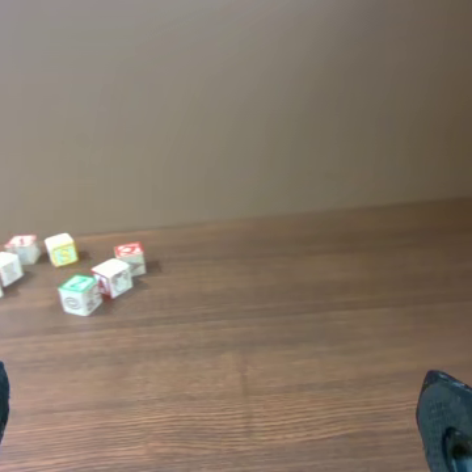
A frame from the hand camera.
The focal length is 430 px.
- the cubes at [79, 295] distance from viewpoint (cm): 43
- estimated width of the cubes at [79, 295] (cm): 4
